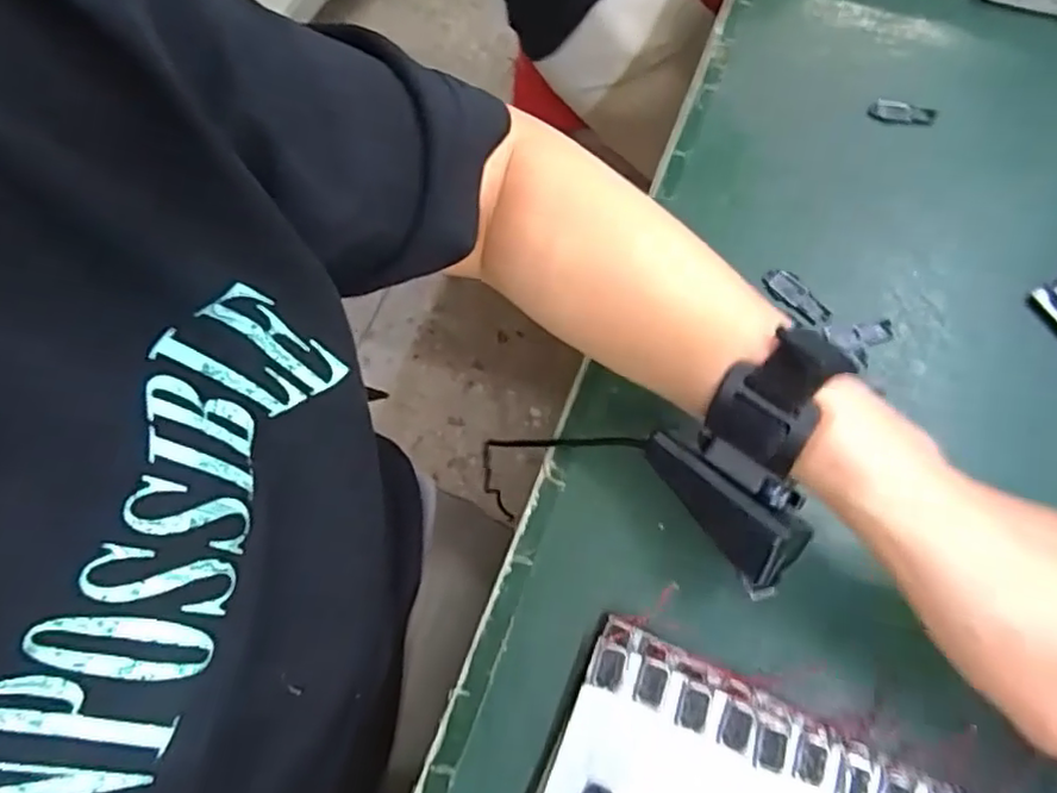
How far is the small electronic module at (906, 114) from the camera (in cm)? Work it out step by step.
Opposite edges: (867, 108), (935, 119)
Real size ≈ 4.3 cm
Size in the image = sqrt((935 - 867)^2 + (119 - 108)^2) = 69 px
Focal length ≈ 700 px
Distance = focal length * real size / size in the image = 700 * 4.3 / 69 = 43.6 cm
